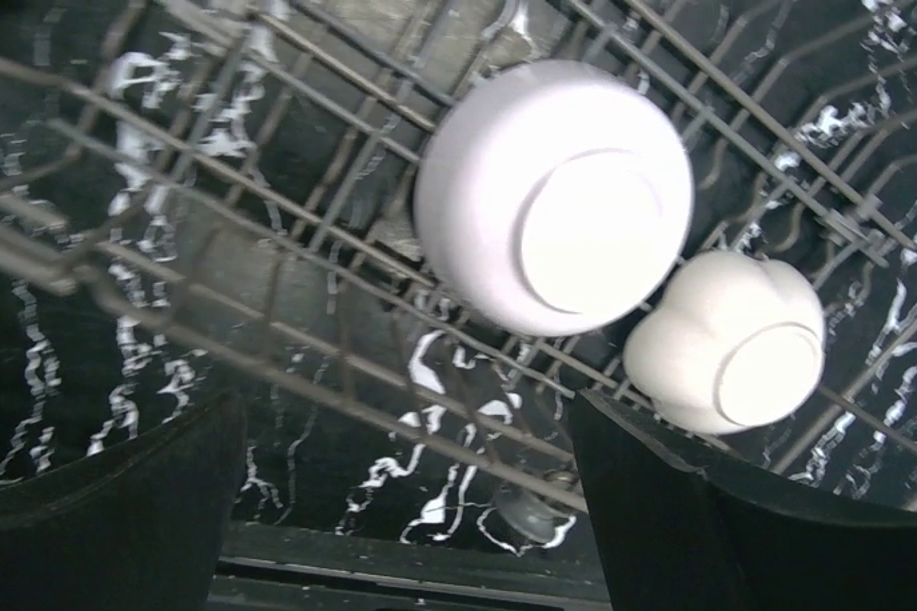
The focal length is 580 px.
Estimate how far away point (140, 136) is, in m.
0.23
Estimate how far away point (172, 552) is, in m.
0.10
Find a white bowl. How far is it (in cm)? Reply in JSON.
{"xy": [551, 196], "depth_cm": 19.8}
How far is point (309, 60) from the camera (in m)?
0.22
